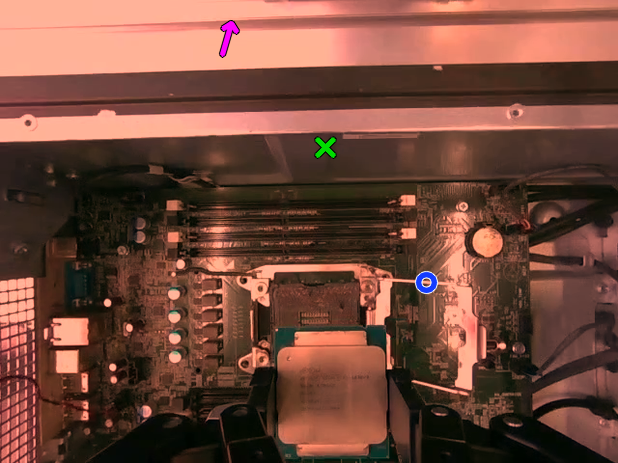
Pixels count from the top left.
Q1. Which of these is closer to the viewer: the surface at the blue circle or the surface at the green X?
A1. The surface at the blue circle and the surface at the green X differ in depth, and the closer of them is the surface at the green X.

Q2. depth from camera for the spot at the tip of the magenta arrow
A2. The depth of the spot at the tip of the magenta arrow is 27.9 centimeters.

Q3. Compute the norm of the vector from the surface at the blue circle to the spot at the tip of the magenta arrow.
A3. In the real scene, the surface at the blue circle and the spot at the tip of the magenta arrow are separated by 23.2 centimeters, point to point.

